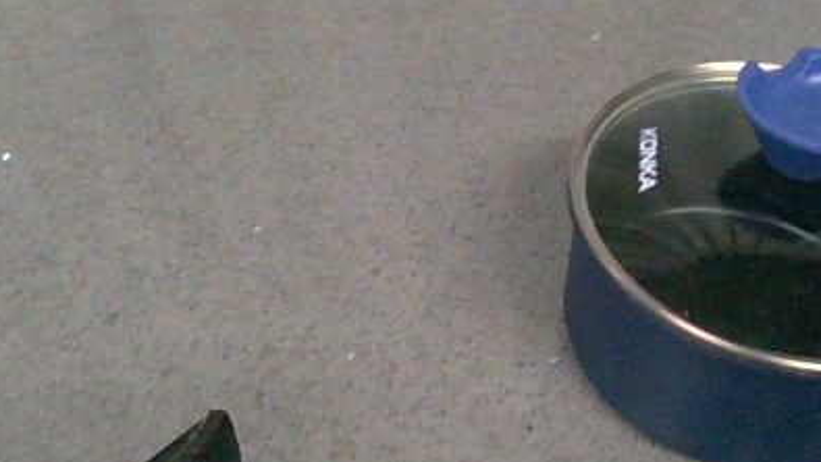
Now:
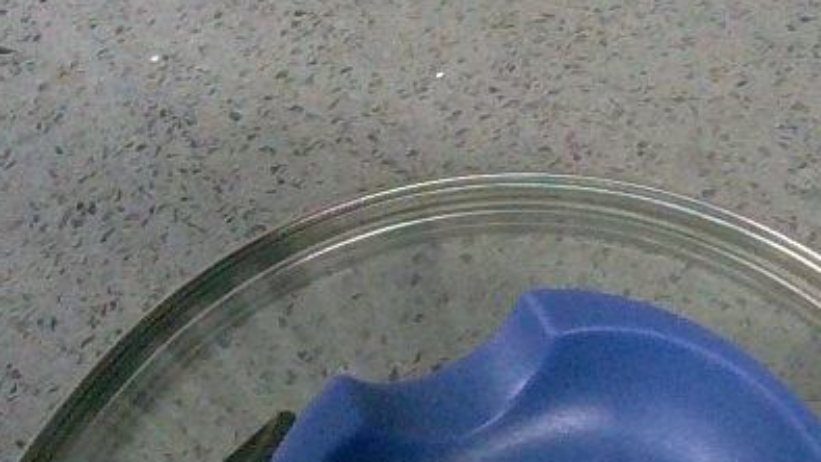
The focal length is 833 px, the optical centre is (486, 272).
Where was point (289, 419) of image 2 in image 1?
on the gripper
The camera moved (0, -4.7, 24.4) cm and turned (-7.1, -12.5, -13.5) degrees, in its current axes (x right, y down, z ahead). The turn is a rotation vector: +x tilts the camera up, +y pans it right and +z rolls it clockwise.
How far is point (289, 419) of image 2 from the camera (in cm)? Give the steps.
Match in image 1: it moves with the camera, so can't triangulate
Estimated depth ~ 9.6 cm
